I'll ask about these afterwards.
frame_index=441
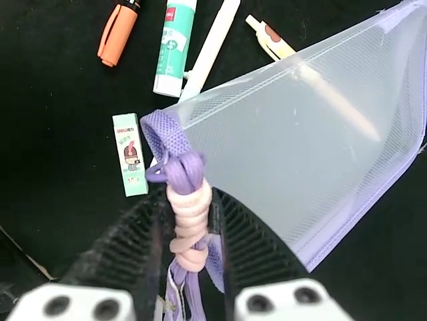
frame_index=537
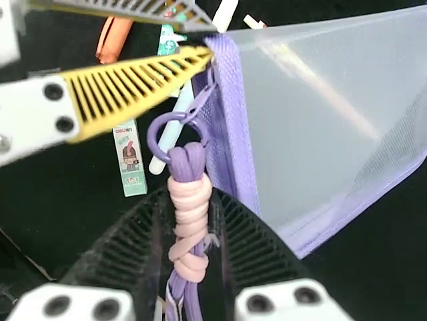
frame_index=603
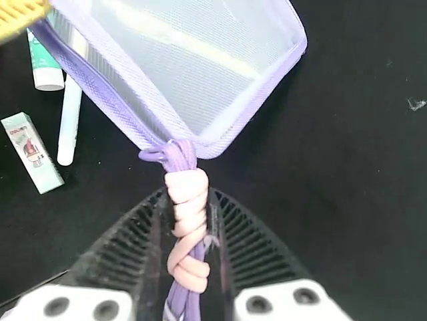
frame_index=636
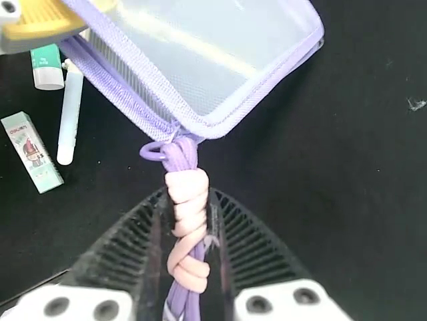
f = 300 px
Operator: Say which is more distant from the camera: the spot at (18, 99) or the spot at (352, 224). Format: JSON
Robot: {"estimate": "spot at (352, 224)"}
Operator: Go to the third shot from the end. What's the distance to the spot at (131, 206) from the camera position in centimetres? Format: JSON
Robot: {"estimate_cm": 23.8}
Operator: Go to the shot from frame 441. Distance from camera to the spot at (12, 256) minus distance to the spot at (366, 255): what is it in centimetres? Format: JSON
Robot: {"estimate_cm": -4.0}
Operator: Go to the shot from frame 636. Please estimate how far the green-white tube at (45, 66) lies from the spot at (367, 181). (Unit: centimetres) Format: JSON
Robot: {"estimate_cm": 31.2}
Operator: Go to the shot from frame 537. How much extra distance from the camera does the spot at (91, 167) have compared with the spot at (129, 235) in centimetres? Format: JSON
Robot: {"estimate_cm": 13.2}
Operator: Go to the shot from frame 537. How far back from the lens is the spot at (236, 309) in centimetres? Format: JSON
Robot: {"estimate_cm": 7.5}
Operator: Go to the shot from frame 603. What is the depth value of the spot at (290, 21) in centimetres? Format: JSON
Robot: {"estimate_cm": 28.3}
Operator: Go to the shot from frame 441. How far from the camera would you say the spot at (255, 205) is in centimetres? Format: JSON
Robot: {"estimate_cm": 21.4}
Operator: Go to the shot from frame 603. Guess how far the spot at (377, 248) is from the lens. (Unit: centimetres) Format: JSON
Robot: {"estimate_cm": 31.5}
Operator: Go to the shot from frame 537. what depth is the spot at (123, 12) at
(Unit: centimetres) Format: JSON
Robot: {"estimate_cm": 10.2}
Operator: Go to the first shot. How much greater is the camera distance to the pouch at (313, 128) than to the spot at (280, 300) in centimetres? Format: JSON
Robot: {"estimate_cm": 15.3}
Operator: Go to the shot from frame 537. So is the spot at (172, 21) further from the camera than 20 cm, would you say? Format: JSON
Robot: {"estimate": false}
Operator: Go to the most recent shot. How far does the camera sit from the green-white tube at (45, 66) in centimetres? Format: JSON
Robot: {"estimate_cm": 22.7}
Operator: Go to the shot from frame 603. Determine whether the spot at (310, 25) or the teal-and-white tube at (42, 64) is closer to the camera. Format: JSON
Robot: {"estimate": "teal-and-white tube at (42, 64)"}
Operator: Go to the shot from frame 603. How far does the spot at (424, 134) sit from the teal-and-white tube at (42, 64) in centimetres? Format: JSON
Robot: {"estimate_cm": 37.7}
